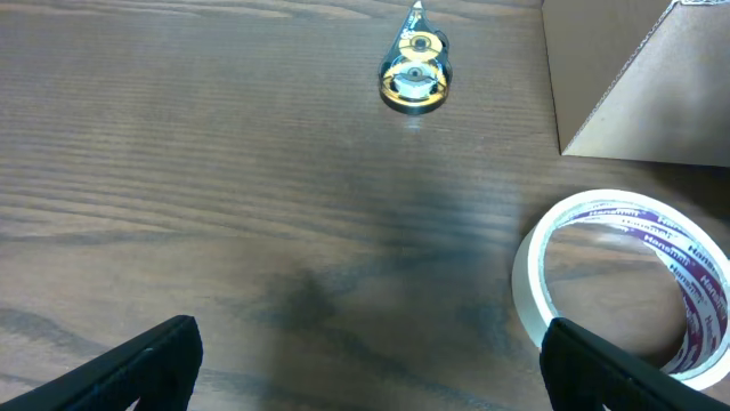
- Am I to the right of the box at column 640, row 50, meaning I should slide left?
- no
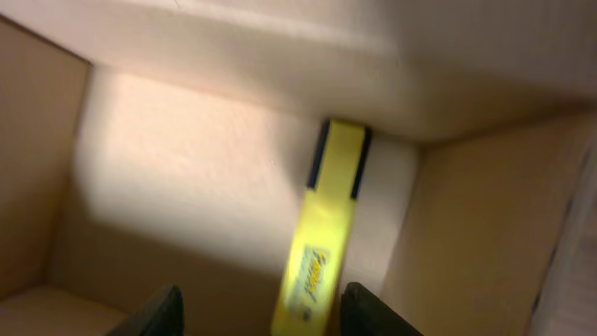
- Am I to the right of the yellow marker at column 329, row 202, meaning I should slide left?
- no
